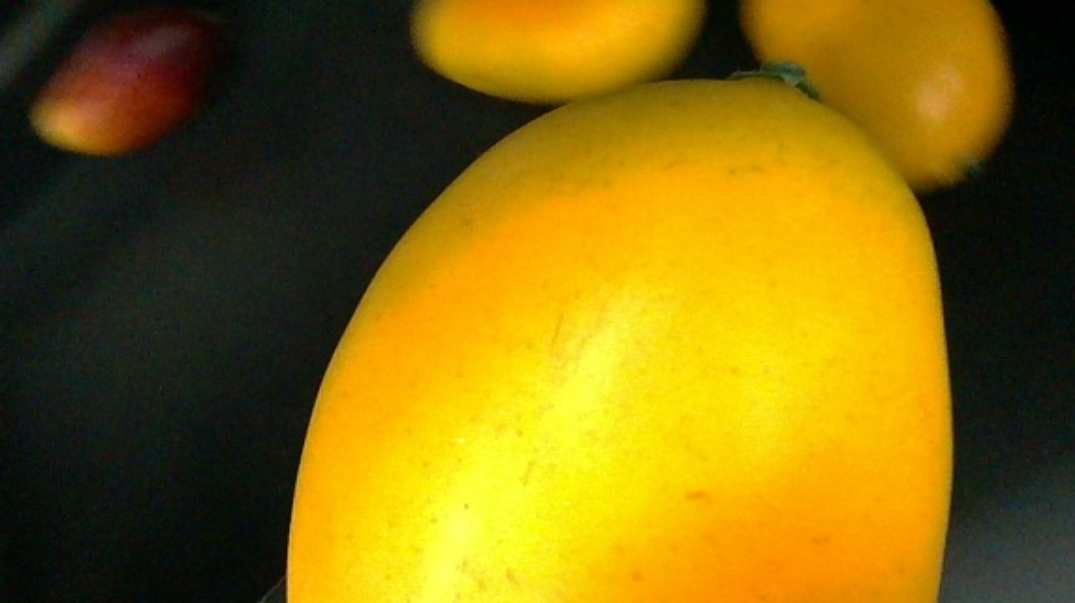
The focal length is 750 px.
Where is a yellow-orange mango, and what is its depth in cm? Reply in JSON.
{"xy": [626, 476], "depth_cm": 5.8}
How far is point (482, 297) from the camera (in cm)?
6.3
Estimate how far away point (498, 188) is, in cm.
6.9
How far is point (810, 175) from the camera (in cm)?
6.4
